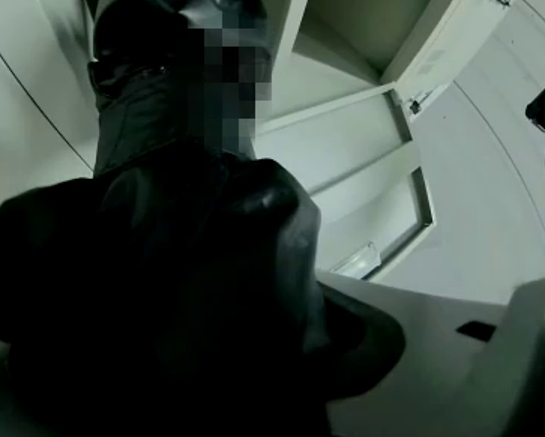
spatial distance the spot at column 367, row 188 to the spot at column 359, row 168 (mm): 28
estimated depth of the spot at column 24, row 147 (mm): 86
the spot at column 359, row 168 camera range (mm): 311
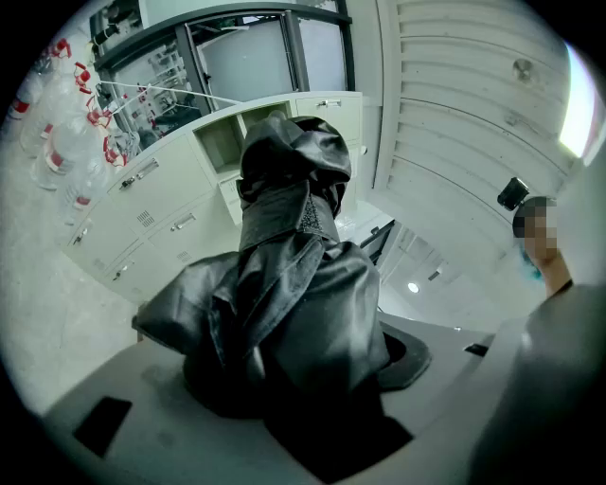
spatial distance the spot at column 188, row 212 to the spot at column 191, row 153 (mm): 260
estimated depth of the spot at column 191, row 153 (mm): 416
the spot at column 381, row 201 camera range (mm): 1907
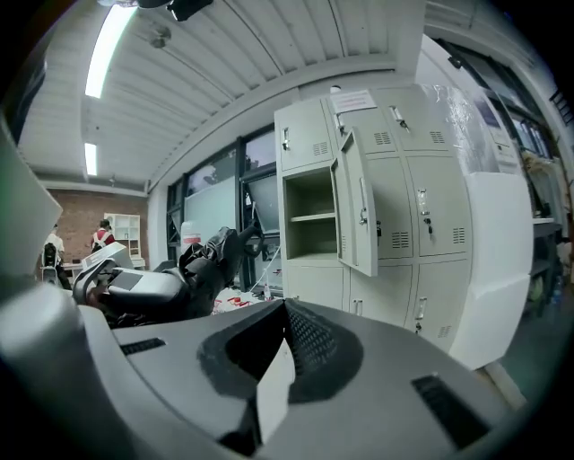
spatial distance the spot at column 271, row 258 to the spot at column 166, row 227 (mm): 3124
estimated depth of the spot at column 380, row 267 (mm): 463
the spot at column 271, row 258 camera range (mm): 1690
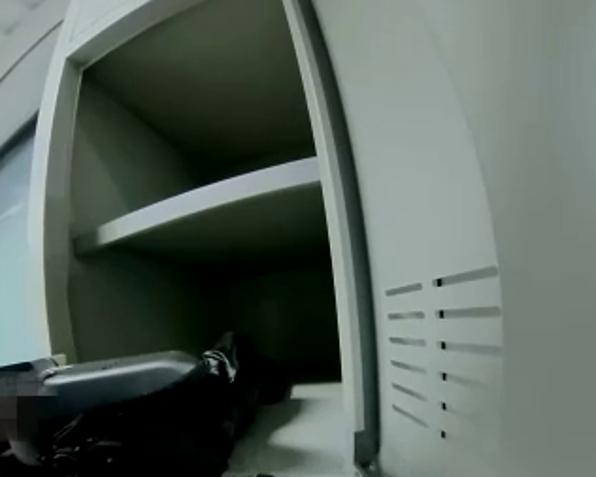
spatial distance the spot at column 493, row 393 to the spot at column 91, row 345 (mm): 298
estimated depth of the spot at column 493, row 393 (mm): 62
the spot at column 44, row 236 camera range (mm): 200
